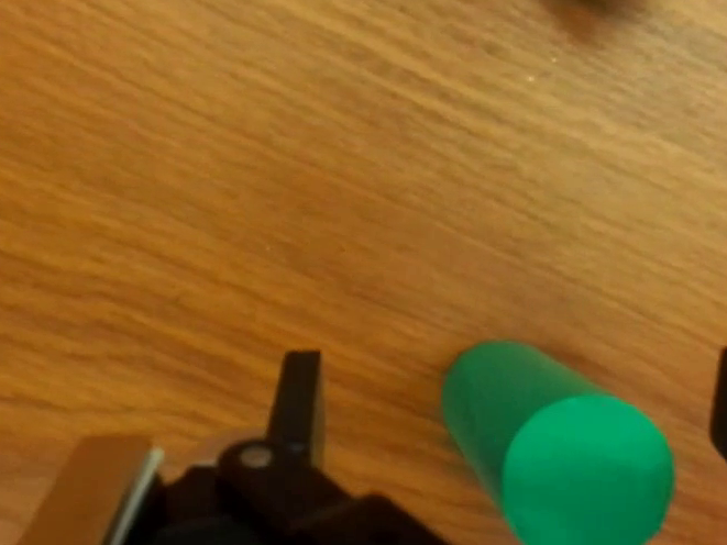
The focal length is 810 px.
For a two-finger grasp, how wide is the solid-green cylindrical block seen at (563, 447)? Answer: roughly 2.6 centimeters
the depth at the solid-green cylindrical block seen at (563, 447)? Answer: roughly 13.8 centimeters
